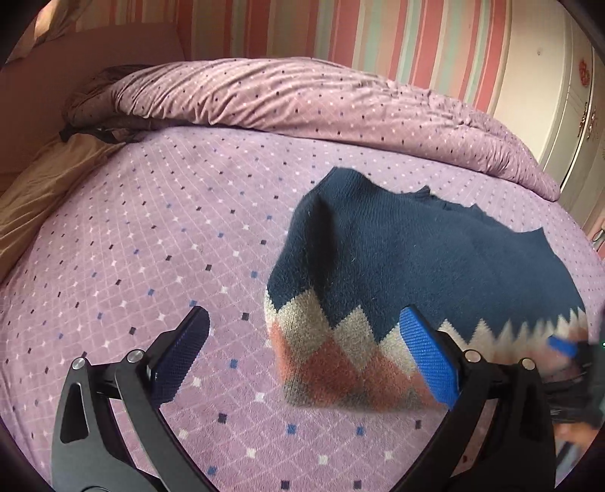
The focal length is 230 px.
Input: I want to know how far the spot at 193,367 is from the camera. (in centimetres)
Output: Its depth is about 16.0 cm.
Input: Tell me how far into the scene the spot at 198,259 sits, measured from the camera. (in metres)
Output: Maybe 0.247 m.
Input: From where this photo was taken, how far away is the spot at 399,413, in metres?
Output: About 0.141 m from the camera.
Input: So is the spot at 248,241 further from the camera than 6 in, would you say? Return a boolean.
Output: true
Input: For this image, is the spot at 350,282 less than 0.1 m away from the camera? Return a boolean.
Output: false
